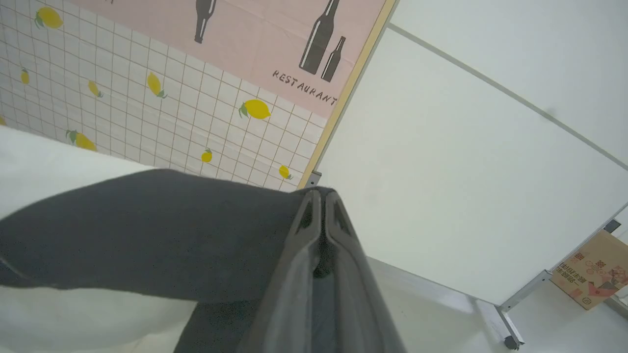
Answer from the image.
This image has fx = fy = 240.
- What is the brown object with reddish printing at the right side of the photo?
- It looks like a cardboard box.
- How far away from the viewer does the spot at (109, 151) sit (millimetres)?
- 744 mm
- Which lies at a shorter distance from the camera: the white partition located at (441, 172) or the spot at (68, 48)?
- the spot at (68, 48)
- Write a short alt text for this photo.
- A gripper at a piece of dark cloth, with a decorated screen and a plain white panel behind it.
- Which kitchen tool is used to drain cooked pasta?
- A colander.
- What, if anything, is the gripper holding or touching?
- The gripper appears to be holding or touching a piece of dark grey fabric.
